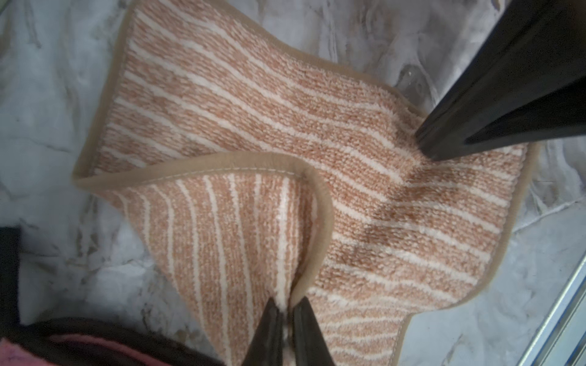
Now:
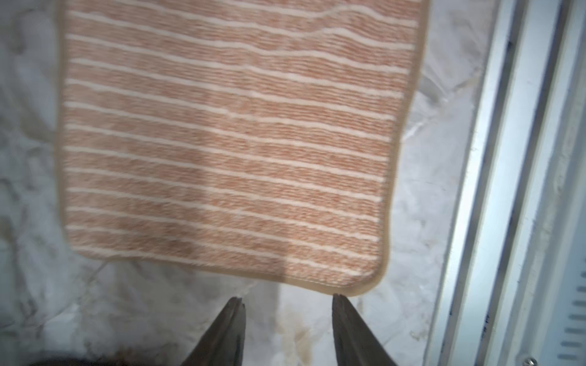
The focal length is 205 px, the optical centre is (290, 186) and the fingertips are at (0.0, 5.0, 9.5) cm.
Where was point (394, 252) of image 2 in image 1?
[499, 312]
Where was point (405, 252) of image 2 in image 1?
[507, 316]
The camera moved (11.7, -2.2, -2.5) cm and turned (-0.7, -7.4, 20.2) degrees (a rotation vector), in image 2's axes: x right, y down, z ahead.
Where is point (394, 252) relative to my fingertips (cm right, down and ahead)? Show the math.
In image 1: (499, 312)
Lens distortion: small
Corrected for the turn = (499, 312) rotated by (0.7, 7.4, -20.2) degrees = (598, 232)
Parallax in x = 598 - 394 = 204 px
Pixels from centre = 598 - 290 = 308 px
Depth = (focal length * move right - pixels from centre * move ahead) / parallax = (205 * 11.7 - 308 * (-2.5)) / 204 = (2398.5 - (-770)) / 204 = 3168.5 / 204 = 15.5 cm
Right of the camera ≈ 7.9 cm
Down from the camera ≈ 4.6 cm
Offset = (right, down, depth) - fingertips = (7.9, 4.6, 15.5) - (0.0, 5.0, 9.5) = (7.9, -0.4, 6.0) cm
Would the fingertips close on that exact spot? no
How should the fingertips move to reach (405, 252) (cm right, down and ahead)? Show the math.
In image 1: (507, 316)
Lens distortion: small
Corrected for the turn = (507, 316) rotated by (0.7, 7.4, -20.2) degrees = (610, 234)
Parallax in x = 610 - 405 = 205 px
Pixels from centre = 610 - 290 = 320 px
Depth = (focal length * move right - pixels from centre * move ahead) / parallax = (205 * 11.7 - 320 * (-2.5)) / 205 = (2398.5 - (-800)) / 205 = 3198.5 / 205 = 15.6 cm
Right of the camera ≈ 8.8 cm
Down from the camera ≈ 4.7 cm
Offset = (right, down, depth) - fingertips = (8.8, 4.7, 15.6) - (0.0, 5.0, 9.5) = (8.8, -0.3, 6.1) cm
Would the fingertips close on that exact spot? no
